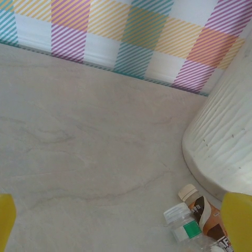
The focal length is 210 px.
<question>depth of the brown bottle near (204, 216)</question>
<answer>It's roughly 33.1 cm from the lens.</answer>
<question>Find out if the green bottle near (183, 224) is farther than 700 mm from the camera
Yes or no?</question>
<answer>No.</answer>
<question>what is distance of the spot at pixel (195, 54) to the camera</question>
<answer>53.3 cm, roughly.</answer>
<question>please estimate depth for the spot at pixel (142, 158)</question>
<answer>It's roughly 41.0 cm from the lens.</answer>
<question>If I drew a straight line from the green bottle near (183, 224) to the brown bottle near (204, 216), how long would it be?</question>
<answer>I'd say 4.7 cm.</answer>
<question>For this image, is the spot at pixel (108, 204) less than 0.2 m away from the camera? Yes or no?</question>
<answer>No.</answer>
